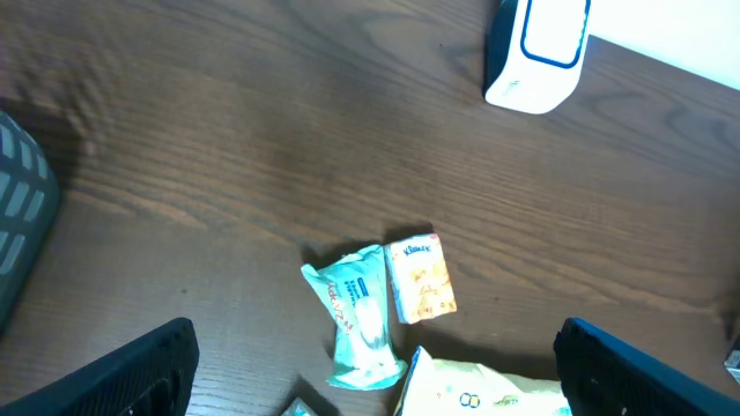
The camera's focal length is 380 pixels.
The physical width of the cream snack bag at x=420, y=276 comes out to 0.054m.
